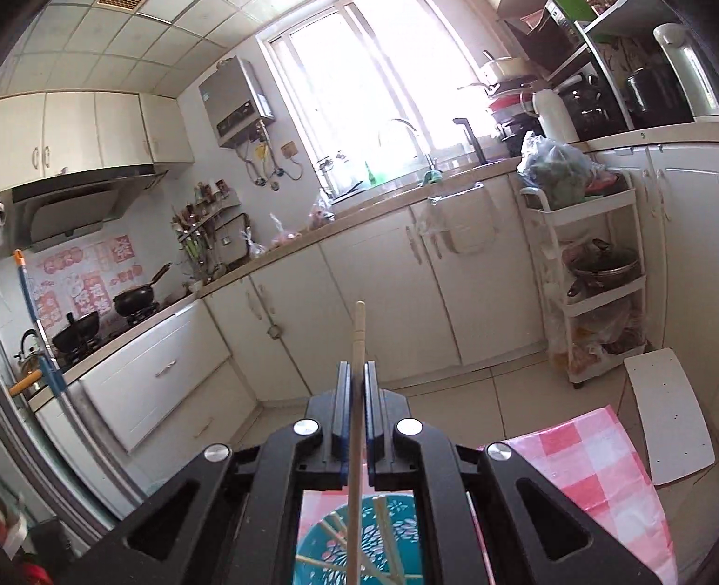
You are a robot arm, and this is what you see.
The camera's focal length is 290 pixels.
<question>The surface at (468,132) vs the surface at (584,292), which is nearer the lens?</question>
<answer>the surface at (584,292)</answer>
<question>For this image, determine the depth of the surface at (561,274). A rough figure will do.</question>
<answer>0.68 m</answer>
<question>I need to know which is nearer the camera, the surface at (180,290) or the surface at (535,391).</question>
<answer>the surface at (535,391)</answer>
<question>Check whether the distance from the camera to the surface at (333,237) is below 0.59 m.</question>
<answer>no</answer>
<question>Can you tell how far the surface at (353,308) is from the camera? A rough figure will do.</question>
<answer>1.13 m</answer>
